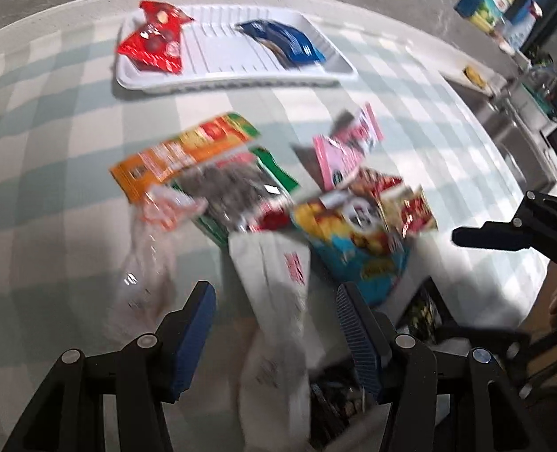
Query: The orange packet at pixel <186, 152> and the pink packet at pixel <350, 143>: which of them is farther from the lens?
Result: pink packet
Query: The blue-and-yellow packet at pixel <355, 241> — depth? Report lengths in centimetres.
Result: 16.9
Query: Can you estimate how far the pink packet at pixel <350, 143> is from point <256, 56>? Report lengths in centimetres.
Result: 17.5
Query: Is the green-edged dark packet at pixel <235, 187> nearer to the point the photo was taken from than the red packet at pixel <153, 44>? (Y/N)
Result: Y
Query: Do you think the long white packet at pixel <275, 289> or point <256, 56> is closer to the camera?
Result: long white packet at pixel <275, 289>
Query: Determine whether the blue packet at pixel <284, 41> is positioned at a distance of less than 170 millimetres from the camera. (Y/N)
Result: N
